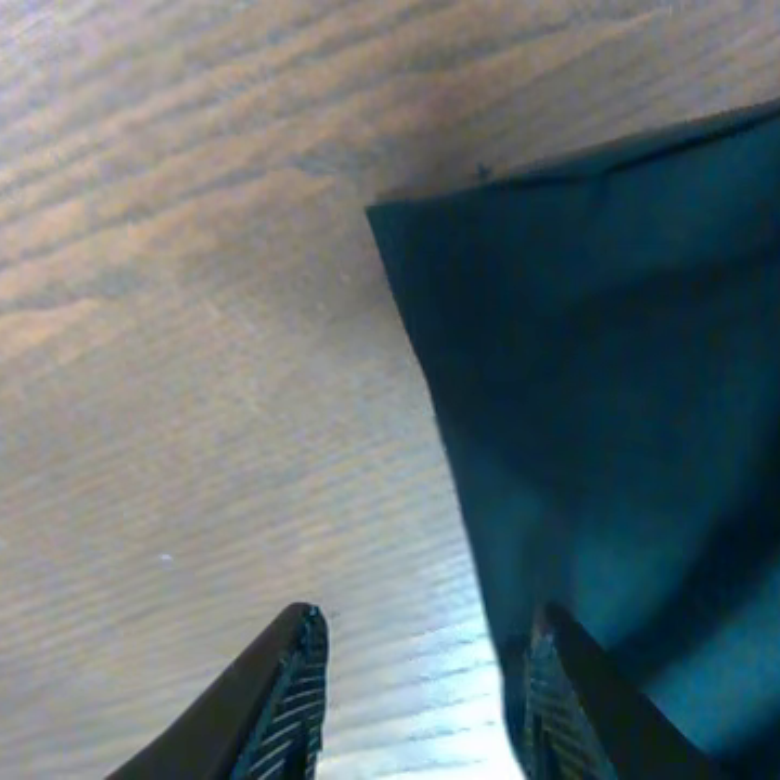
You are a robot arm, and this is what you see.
- how much do we shift the wrist sideways to center the fingers on the black fabric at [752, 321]
I need it in m. Answer in a sentence.
- Seen from the wrist camera, the black fabric is offset from the fingertips by 0.086 m right.
- how far till the fingertips are even with the black fabric
I need it in m. Answer in a sentence.
- For the fingertips to be even with the black fabric, the arm must advance 0.097 m.
- wrist camera vertical offset from the tool axis to the black fabric
I need it in m. Answer in a sentence.
- Viewed through the wrist-mounted camera, the black fabric is displaced vertically from the gripper's boresight by 0.010 m up.
